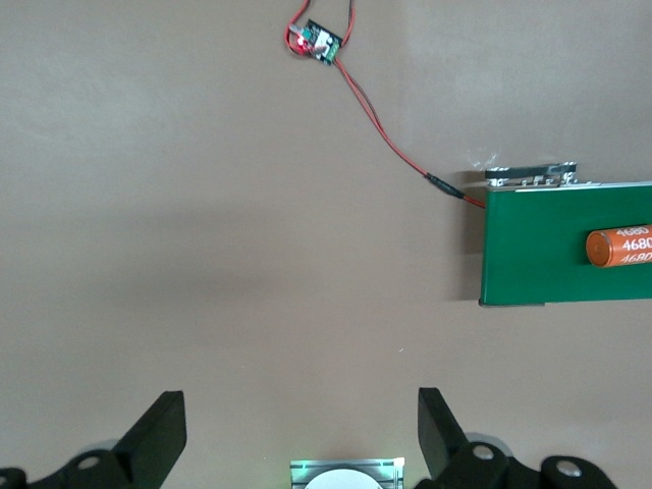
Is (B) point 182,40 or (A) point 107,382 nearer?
(B) point 182,40

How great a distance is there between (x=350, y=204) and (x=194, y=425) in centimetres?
45.3

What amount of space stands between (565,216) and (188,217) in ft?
1.624

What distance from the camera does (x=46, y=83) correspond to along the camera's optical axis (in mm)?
511

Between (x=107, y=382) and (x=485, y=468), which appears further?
(x=107, y=382)

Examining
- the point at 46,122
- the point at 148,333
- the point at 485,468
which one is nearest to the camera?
the point at 485,468

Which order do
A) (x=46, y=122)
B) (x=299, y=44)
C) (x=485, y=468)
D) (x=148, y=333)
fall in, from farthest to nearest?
(x=148, y=333)
(x=46, y=122)
(x=299, y=44)
(x=485, y=468)

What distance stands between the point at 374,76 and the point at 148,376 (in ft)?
1.855

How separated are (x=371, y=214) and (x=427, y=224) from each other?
81mm

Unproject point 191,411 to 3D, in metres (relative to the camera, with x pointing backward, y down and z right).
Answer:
(-0.649, 0.268, -0.229)

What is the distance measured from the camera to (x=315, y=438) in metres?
0.662

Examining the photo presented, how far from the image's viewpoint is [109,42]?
1.628 feet

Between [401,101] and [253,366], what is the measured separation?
0.449 metres

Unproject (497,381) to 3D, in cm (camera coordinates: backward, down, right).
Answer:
(-62.6, 21.1, 26.9)

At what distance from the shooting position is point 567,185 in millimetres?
471

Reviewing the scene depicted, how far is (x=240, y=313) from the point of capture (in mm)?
599

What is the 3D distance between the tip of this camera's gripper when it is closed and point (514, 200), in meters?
0.409

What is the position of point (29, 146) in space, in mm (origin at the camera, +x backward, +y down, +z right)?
(-534, -140, -410)

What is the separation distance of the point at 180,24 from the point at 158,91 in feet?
0.282

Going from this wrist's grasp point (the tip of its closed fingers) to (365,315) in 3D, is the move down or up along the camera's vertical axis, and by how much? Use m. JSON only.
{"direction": "down", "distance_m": 0.038}

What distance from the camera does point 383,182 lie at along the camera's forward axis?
0.541m

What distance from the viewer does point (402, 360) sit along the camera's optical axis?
61.8 centimetres

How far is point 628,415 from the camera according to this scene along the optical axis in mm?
640

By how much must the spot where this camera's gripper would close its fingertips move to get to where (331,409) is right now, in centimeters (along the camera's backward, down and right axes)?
(-48.1, 20.0, 1.4)

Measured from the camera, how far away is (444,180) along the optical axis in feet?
1.767

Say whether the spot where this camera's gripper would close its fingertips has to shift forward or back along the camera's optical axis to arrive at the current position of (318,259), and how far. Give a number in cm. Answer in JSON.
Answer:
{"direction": "forward", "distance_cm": 40.9}

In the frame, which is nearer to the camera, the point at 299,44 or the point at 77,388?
the point at 299,44
